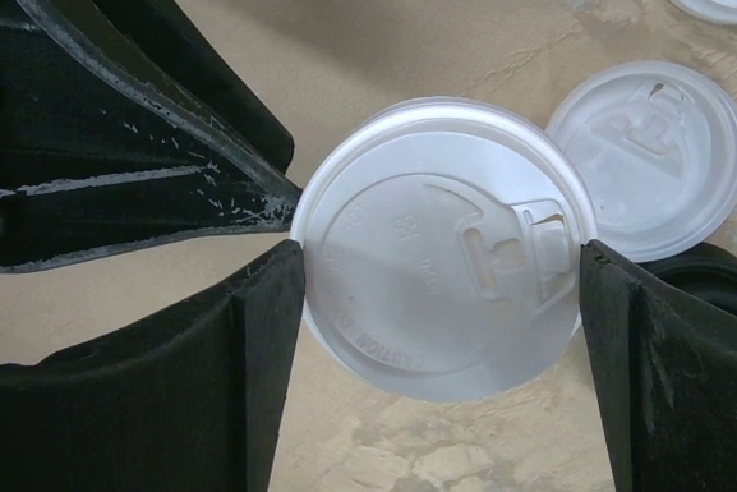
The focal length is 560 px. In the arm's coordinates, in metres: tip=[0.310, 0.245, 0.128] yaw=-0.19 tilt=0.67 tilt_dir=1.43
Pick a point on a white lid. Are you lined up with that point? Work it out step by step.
White lid: at (649, 130)
Where the gripper would land if lowered straight down: (441, 250)
Gap right in the image ≈ 0.090 m
Gap up in the image ≈ 0.019 m
Image right, in the arm's axes = (cos(yaw), sin(yaw)) = (cos(-0.19), sin(-0.19)) = (0.982, -0.189)
Image up, in the arm's axes = (-sin(yaw), cos(yaw)) = (0.189, 0.982)
Move = gap right * image right + gap up * image up = 0.090 * (0.982, -0.189) + 0.019 * (0.189, 0.982) = (0.092, 0.002) m
Goal = tip + move = (0.310, 0.245) + (0.092, 0.002) = (0.402, 0.247) m
Length of the move = sqrt(0.092^2 + 0.002^2) = 0.092 m
Lined up (within 0.02 m)? 0.092 >= 0.02, so no
